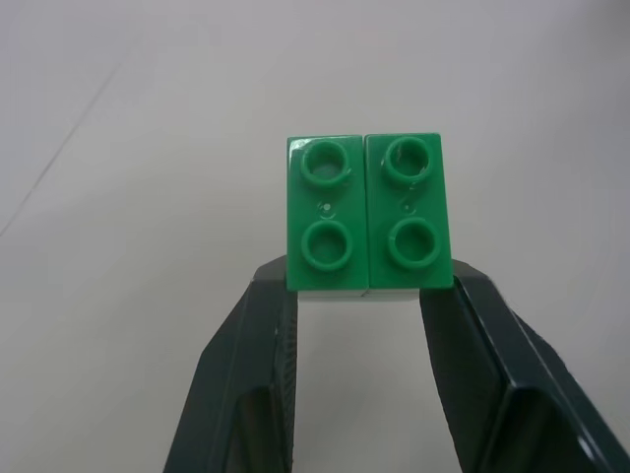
> Give the pixel coordinates of a green brick.
(x=369, y=211)
> So how far away from us is the surface at (x=440, y=365) in this picture?
~84 millimeters.
> How far off is the surface at (x=435, y=196) from whoever took this picture?
~78 millimeters.
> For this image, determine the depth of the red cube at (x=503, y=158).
Not found.
